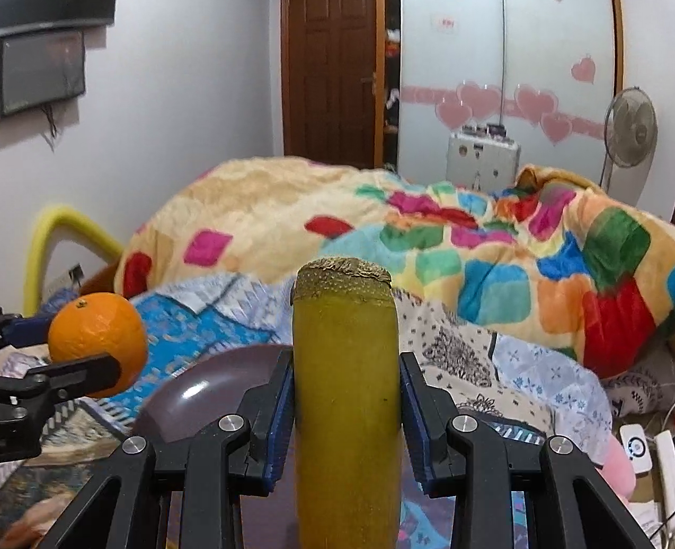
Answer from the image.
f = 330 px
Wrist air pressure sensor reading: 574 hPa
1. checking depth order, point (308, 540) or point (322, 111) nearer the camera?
point (308, 540)
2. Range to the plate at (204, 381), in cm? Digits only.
25.0
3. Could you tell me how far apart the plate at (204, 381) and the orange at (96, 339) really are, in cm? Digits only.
13.1
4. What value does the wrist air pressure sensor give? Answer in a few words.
574 hPa
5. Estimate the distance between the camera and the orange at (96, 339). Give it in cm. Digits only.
13.4
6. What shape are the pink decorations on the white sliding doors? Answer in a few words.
Heart shapes
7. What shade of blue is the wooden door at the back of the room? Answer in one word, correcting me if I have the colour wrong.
Brown
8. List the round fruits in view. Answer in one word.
Orange
